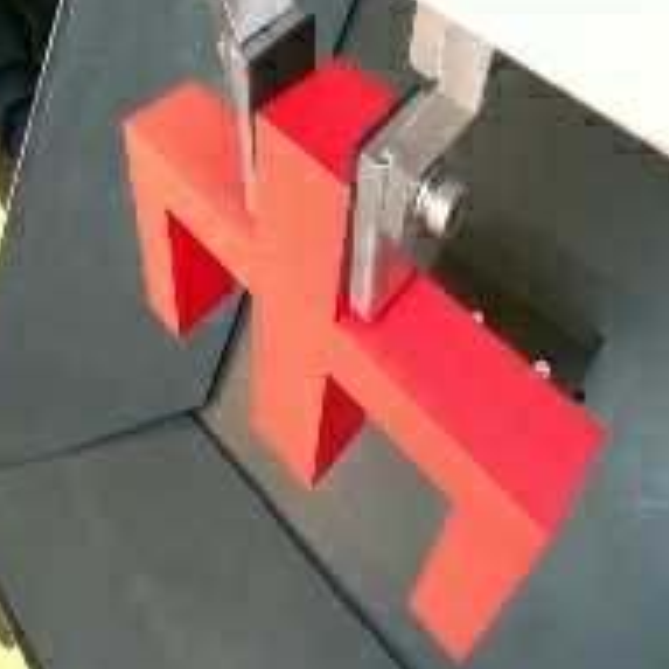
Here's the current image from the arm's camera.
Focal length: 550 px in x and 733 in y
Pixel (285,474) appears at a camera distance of 48.0 centimeters.
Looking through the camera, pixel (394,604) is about 43.1 centimeters away.
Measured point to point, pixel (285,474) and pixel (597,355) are 25.6 centimeters apart.
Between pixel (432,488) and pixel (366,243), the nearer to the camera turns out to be pixel (366,243).
